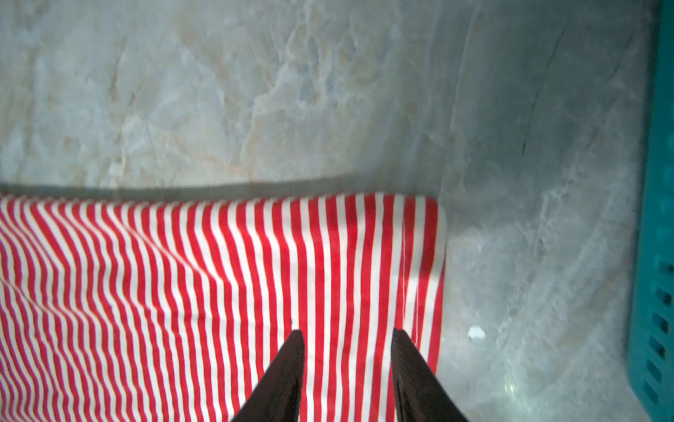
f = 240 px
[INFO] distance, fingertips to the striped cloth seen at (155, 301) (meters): 0.13
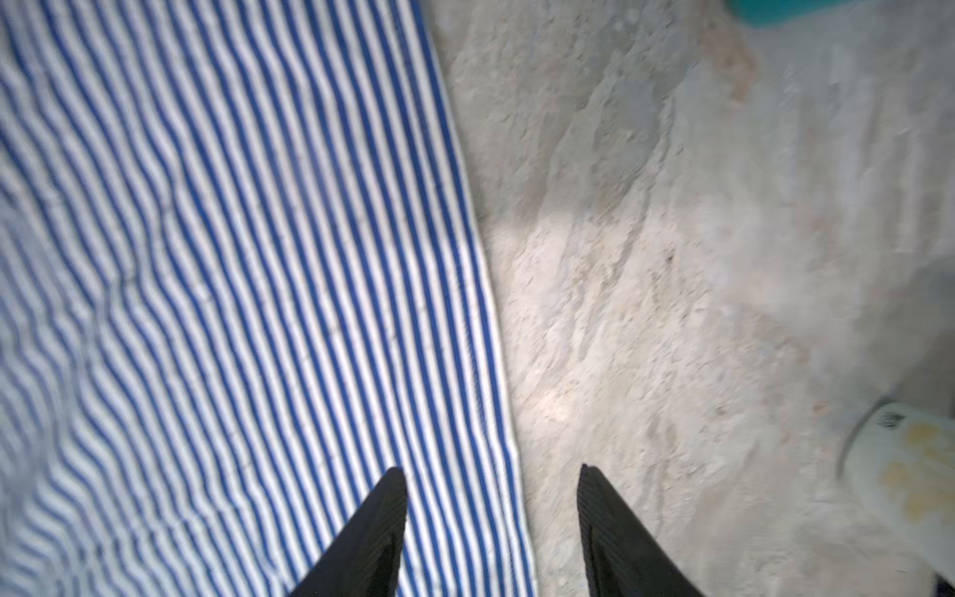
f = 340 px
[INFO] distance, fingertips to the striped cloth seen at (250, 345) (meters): 0.14
